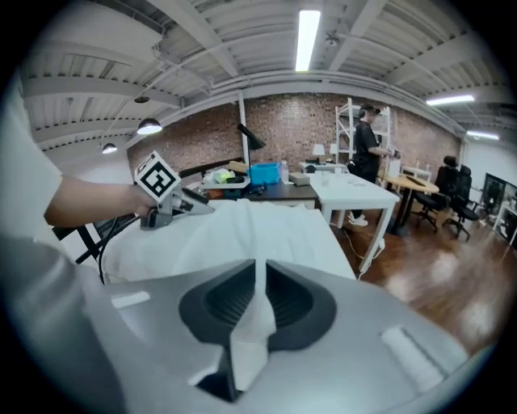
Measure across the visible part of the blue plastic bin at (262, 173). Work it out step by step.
Real span: about 25.2 cm
Edge pixels: (251, 174), (279, 172)
Span in the image = sqrt((279 - 251)^2 + (174 - 172)^2) = 28 px
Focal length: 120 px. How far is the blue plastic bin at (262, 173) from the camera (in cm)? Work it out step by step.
Distance = focal length * real span / span in the image = 120 * 25.2 / 28 = 108.0 cm
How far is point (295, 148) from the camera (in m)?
2.607
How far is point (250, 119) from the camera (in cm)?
253.6
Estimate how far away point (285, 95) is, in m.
2.190
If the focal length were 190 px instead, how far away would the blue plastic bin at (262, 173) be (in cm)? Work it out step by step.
Distance = focal length * real span / span in the image = 190 * 25.2 / 28 = 171.0 cm
